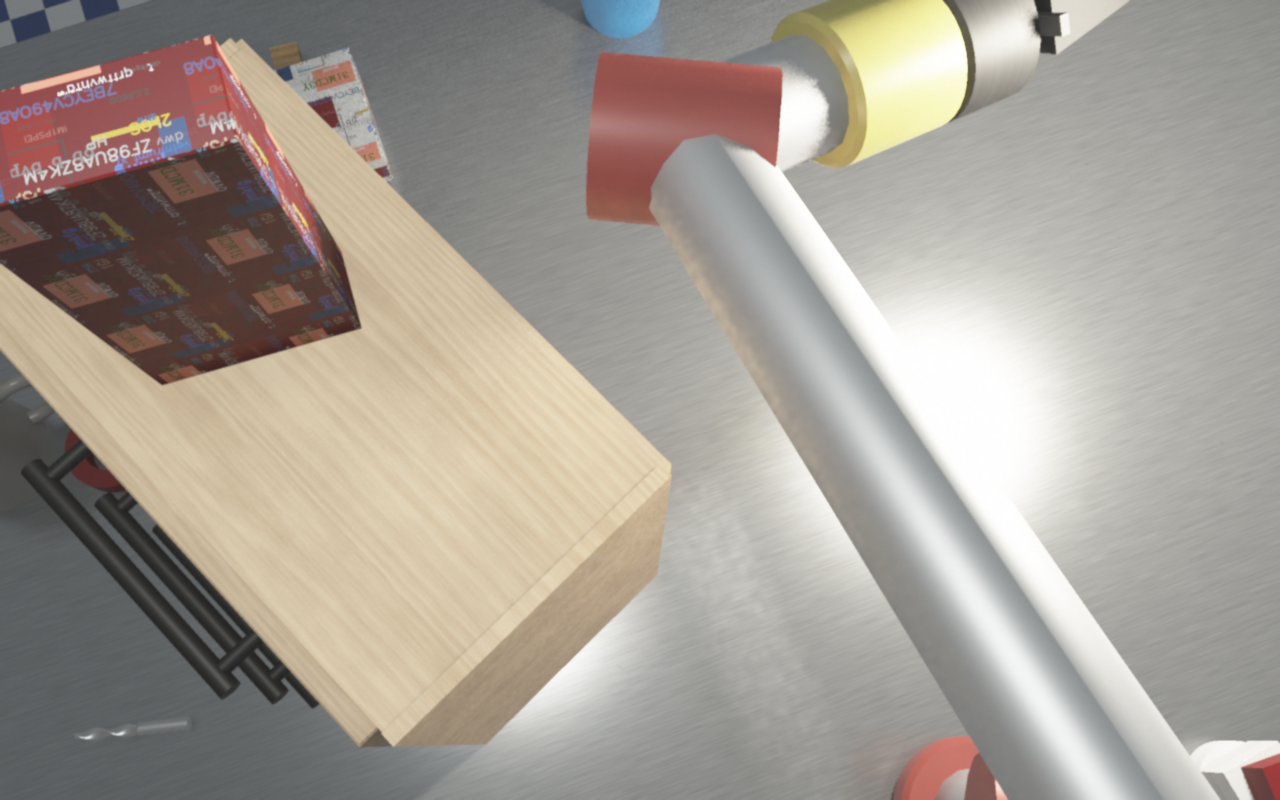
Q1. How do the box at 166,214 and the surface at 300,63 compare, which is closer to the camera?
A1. box at 166,214

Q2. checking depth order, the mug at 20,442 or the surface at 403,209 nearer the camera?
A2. surface at 403,209

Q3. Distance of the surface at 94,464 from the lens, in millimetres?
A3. 924

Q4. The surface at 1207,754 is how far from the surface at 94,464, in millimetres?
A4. 772

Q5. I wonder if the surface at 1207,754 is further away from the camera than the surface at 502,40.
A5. Nope

